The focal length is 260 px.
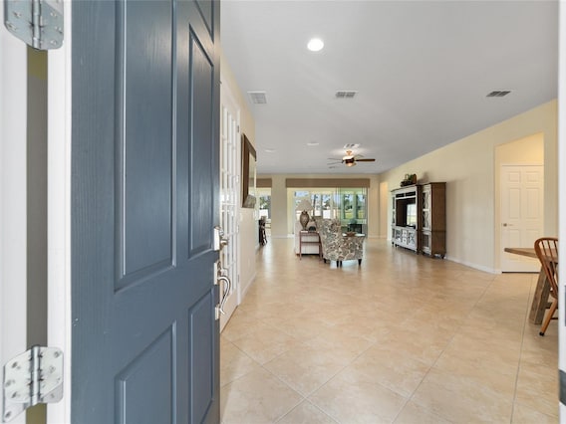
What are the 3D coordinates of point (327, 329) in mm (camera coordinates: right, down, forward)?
(453, 1188, 2567)

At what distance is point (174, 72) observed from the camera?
34.8 inches

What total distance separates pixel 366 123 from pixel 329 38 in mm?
2455

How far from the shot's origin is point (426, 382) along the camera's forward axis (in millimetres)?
1746

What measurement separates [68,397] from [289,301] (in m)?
3.09

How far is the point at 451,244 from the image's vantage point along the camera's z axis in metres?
5.87

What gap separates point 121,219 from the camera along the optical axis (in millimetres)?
631

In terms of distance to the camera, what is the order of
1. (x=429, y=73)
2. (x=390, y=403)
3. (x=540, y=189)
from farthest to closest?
1. (x=540, y=189)
2. (x=429, y=73)
3. (x=390, y=403)

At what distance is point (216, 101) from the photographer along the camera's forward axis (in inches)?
51.8

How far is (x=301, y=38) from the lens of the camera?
2.32m

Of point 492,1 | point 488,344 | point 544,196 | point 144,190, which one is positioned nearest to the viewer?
point 144,190

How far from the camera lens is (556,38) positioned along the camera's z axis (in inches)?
92.3

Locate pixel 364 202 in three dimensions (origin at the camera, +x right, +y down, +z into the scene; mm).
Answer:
(3421, -399, 10578)

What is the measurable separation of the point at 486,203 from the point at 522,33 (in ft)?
11.6

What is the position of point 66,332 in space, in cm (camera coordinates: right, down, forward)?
(-38, 21, 47)

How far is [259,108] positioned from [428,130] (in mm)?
3341

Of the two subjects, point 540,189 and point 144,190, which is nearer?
point 144,190

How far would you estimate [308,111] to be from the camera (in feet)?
13.1

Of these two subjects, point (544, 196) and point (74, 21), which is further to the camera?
point (544, 196)

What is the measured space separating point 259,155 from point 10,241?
6806 millimetres

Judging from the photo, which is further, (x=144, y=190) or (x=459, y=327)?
(x=459, y=327)

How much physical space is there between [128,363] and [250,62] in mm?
2845

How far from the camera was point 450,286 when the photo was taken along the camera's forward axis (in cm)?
393
